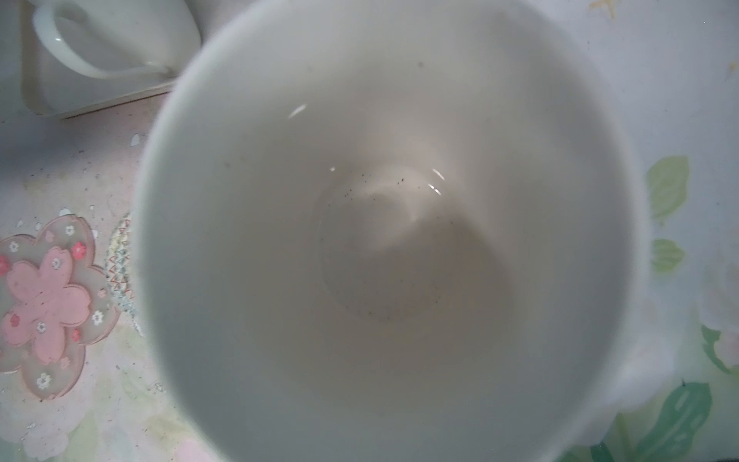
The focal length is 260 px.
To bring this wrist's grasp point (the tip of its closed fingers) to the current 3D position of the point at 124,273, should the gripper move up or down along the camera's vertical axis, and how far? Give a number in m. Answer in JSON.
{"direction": "up", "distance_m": 0.024}

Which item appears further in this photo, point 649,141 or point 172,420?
point 172,420

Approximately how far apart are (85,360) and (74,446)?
0.070 m

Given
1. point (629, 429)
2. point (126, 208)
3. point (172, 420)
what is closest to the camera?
point (629, 429)

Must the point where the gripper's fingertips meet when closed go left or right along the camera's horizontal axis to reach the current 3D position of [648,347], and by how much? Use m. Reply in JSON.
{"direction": "right", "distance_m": 0.190}

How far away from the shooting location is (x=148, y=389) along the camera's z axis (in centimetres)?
22.7

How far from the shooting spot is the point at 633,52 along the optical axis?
0.642 feet

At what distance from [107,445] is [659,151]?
501 millimetres

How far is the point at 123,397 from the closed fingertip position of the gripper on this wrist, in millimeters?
272

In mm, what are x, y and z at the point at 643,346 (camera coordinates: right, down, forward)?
(186, 68, 180)

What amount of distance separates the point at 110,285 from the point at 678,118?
0.481 metres

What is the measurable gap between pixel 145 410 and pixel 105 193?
0.191 m

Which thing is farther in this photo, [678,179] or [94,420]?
[94,420]

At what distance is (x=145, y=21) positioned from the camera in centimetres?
18.8

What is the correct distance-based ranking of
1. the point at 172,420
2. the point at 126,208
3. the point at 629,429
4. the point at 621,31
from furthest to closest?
1. the point at 126,208
2. the point at 172,420
3. the point at 621,31
4. the point at 629,429

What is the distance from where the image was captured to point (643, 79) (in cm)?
19.3

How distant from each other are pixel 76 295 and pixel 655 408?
47.9cm

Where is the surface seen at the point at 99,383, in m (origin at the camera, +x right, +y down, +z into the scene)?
(-0.250, 0.119, 0.233)

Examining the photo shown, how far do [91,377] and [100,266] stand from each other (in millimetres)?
93

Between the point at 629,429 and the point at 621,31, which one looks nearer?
the point at 629,429

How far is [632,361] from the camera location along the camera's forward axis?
18.0 centimetres

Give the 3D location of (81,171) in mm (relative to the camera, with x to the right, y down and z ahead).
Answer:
(-287, -64, 253)

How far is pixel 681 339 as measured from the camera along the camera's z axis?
177 mm

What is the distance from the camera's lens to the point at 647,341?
0.180 meters

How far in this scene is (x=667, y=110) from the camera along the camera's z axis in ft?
0.622

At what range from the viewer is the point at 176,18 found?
210 millimetres

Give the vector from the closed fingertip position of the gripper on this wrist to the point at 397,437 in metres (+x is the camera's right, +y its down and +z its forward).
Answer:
(0.007, -0.004, -0.028)
